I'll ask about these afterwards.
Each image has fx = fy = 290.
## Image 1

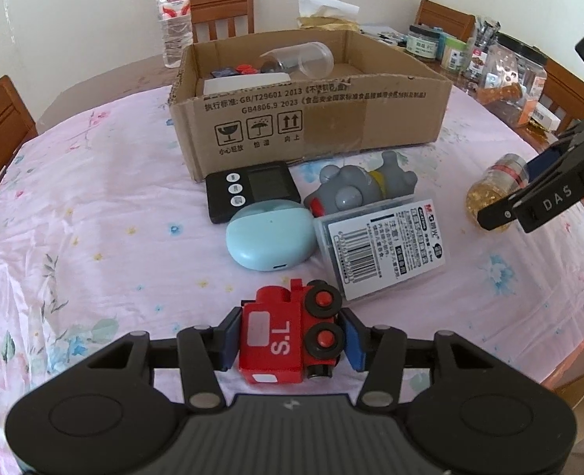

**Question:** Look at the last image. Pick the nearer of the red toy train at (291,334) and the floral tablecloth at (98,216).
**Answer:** the red toy train

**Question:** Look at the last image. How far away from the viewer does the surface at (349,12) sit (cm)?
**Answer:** approximately 45.8 cm

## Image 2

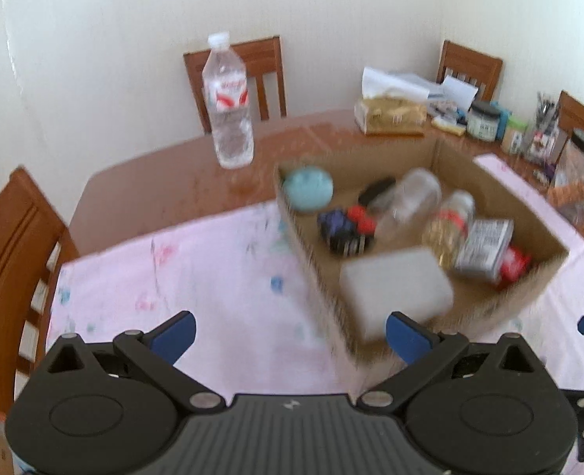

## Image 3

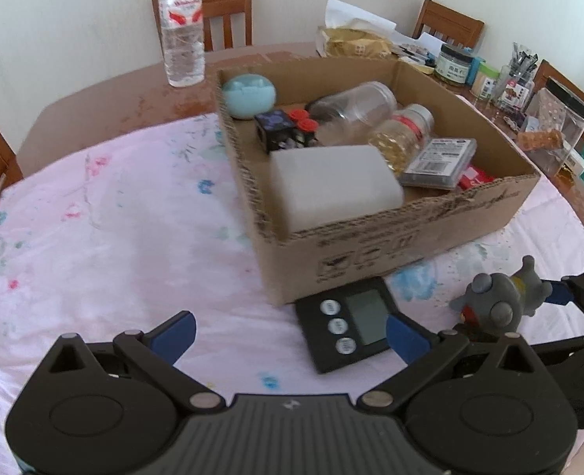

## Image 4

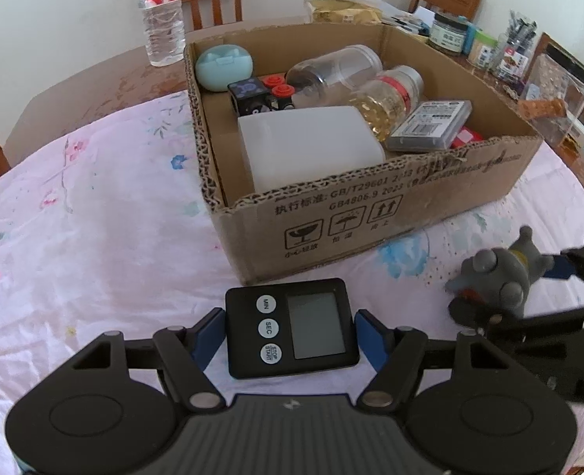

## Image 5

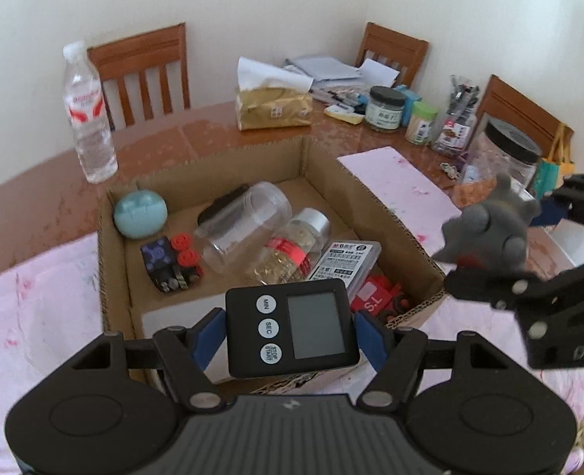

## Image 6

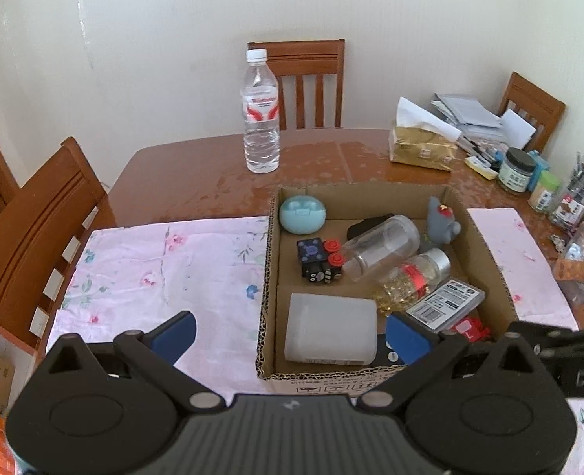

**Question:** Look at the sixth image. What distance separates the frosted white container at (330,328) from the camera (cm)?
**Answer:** approximately 25.2 cm

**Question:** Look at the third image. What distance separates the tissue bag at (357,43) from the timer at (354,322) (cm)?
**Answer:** approximately 49.4 cm

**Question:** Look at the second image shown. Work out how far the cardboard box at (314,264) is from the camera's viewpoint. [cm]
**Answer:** approximately 21.7 cm

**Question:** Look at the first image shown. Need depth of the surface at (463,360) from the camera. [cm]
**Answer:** approximately 7.8 cm

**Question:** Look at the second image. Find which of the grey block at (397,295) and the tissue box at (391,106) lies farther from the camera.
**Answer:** the tissue box

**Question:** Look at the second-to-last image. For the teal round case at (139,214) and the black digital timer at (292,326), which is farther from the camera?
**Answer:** the teal round case

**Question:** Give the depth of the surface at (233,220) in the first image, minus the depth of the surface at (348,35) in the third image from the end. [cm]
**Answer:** -10.4 cm

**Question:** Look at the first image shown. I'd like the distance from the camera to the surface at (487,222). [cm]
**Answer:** approximately 18.4 cm

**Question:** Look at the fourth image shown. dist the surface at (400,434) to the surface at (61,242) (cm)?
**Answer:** approximately 25.6 cm

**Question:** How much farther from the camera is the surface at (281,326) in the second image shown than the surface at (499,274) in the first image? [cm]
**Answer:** 7.8 cm

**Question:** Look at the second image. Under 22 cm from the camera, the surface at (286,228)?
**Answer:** no

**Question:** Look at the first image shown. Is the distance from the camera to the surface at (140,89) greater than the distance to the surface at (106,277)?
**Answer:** yes

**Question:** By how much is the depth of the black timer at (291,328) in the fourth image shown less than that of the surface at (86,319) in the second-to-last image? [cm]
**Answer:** 8.9 cm

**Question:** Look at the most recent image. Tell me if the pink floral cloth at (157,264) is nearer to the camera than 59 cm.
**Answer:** yes

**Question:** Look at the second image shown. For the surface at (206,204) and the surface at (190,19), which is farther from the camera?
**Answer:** the surface at (190,19)

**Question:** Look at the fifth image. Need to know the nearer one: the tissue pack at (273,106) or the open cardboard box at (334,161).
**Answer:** the open cardboard box

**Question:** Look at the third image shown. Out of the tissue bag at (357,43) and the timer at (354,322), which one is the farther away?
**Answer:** the tissue bag

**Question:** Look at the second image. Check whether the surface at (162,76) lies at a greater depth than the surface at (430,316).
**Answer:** yes

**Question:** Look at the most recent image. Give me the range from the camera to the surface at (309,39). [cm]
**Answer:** approximately 100.4 cm

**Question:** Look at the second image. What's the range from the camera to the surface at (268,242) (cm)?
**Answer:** approximately 33.8 cm

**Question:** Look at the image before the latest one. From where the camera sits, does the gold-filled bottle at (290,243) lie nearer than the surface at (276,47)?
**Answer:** yes

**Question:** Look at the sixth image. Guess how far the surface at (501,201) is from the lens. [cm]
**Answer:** approximately 45.9 cm

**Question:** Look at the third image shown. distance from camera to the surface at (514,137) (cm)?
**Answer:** approximately 38.4 cm

